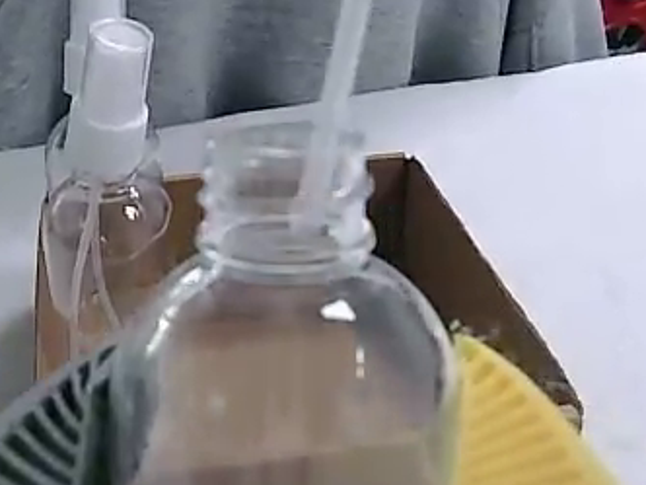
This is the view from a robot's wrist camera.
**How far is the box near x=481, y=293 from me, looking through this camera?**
32.9 cm

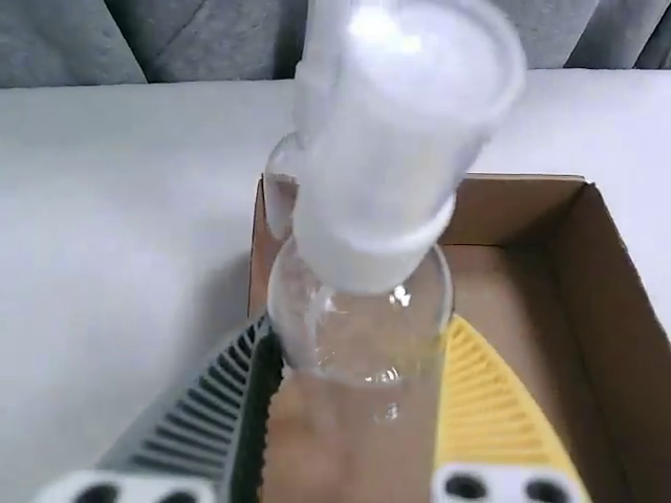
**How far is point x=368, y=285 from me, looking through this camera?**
9.2 cm

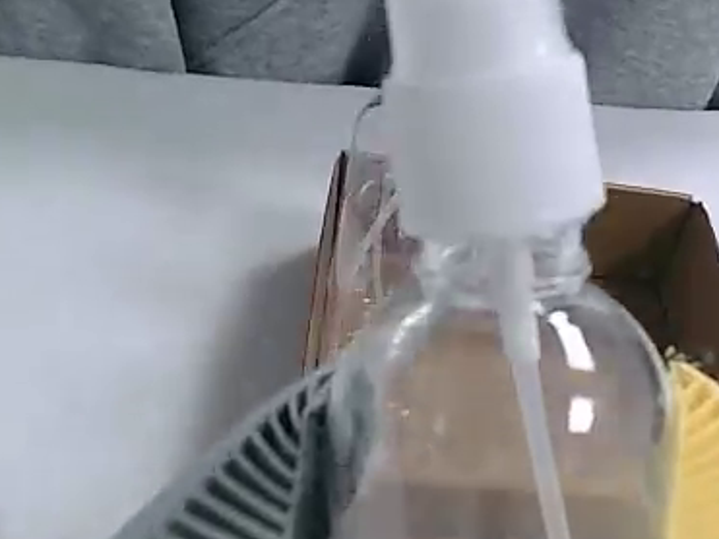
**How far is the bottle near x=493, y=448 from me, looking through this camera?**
9.5 cm

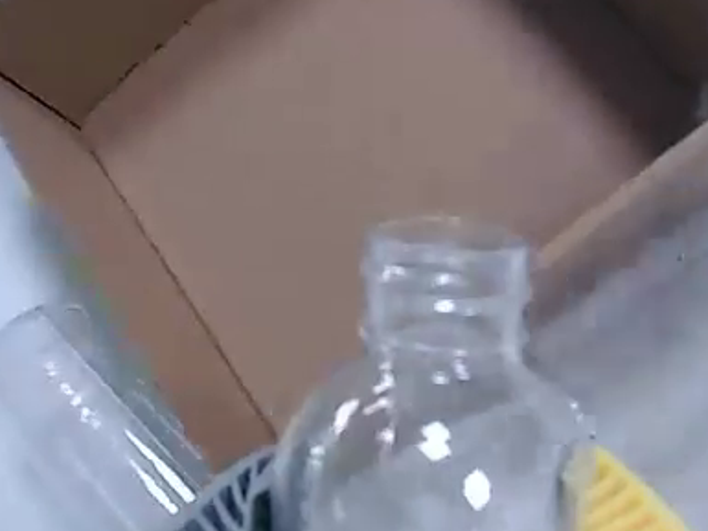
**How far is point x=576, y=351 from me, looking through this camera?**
22.3 cm

